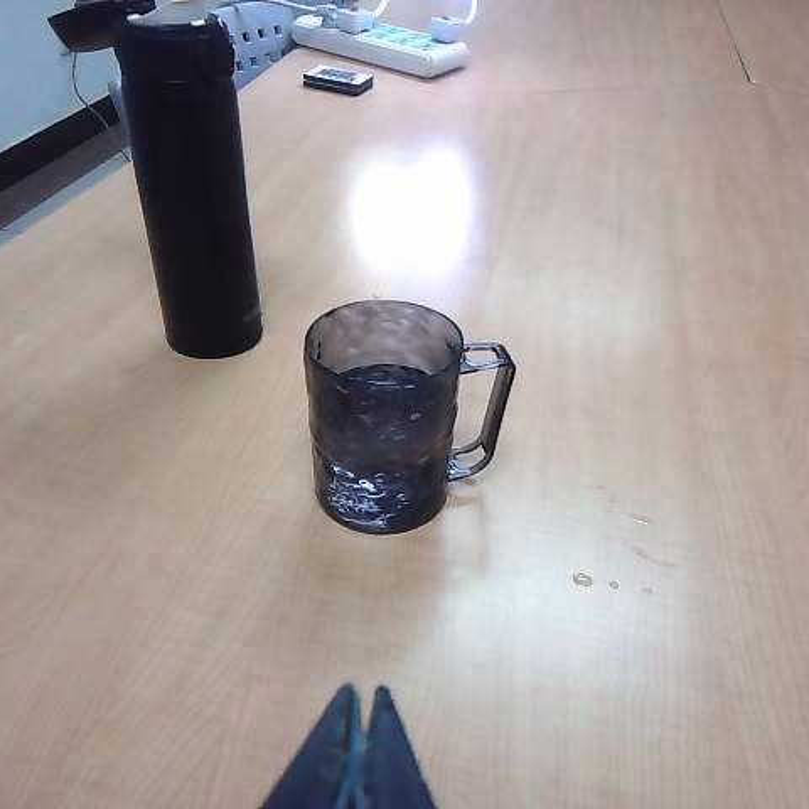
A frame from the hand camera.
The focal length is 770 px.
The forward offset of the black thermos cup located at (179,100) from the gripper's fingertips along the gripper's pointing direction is 14.7 inches.
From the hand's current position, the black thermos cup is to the left.
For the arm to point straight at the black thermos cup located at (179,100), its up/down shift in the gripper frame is 2.4 inches up.
